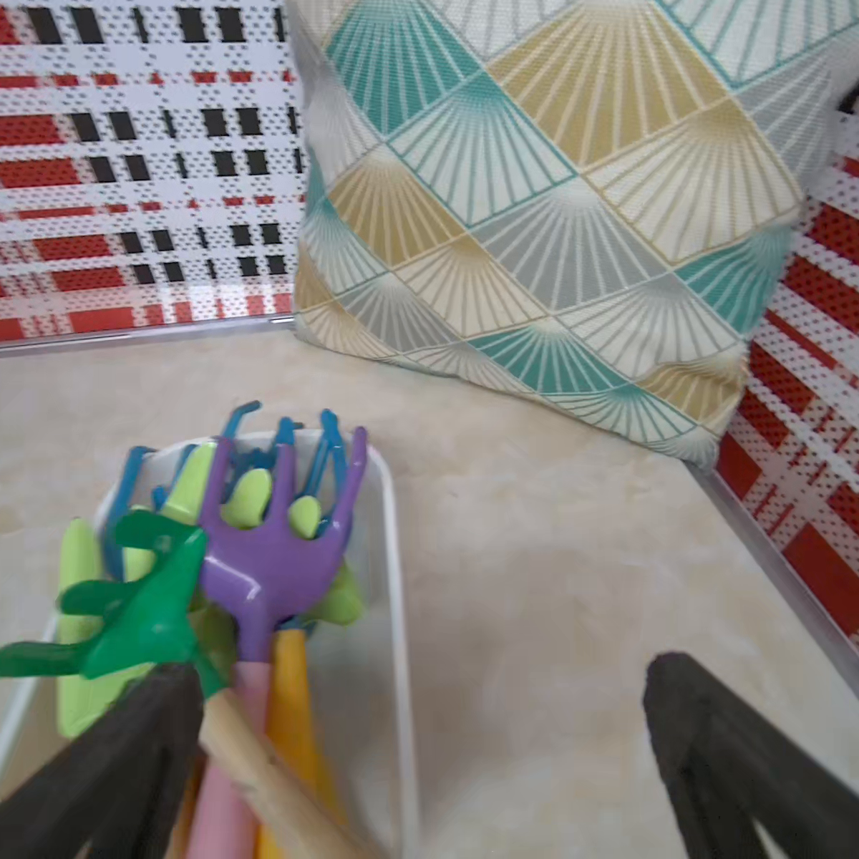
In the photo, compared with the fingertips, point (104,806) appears lower.
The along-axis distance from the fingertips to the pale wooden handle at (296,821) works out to 1.2 in.
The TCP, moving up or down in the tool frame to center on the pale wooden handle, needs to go 4.1 in down.
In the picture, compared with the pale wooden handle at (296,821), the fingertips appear higher.
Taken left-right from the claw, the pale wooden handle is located 1.7 in left.
